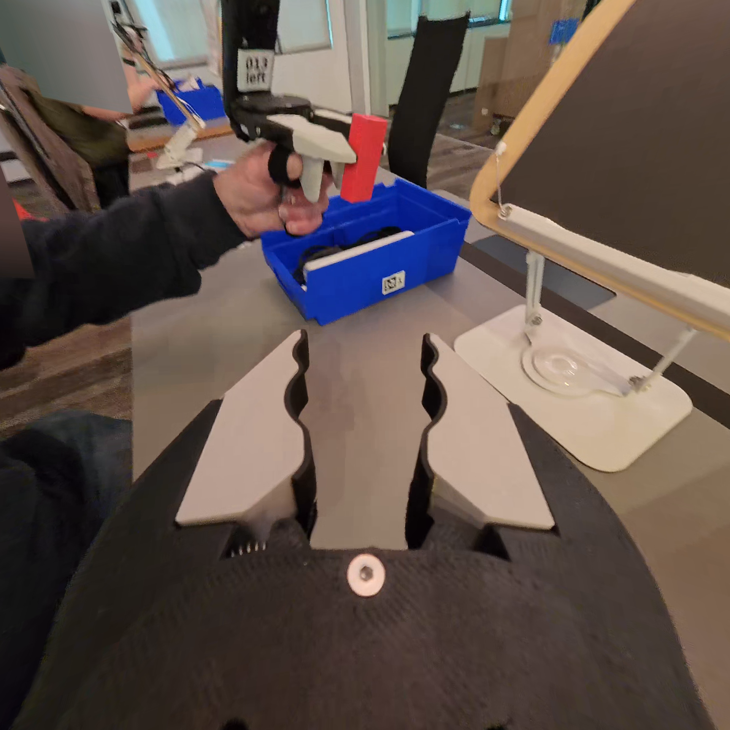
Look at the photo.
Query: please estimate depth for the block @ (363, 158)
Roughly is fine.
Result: 25 cm
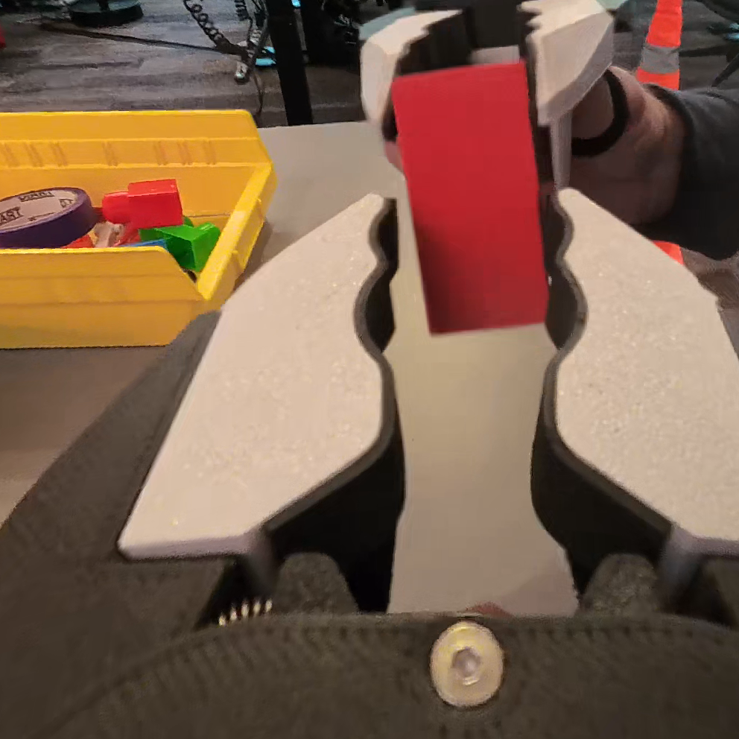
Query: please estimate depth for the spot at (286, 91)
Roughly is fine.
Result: 179 cm
